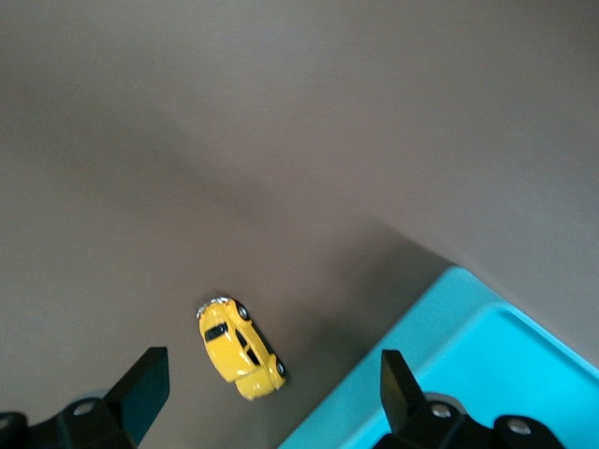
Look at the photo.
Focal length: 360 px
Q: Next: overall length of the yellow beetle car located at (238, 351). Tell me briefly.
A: 106 mm.
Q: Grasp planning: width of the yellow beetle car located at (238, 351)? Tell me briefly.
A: Probably around 48 mm.
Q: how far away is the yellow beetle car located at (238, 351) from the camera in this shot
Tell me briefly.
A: Somewhere near 332 mm.
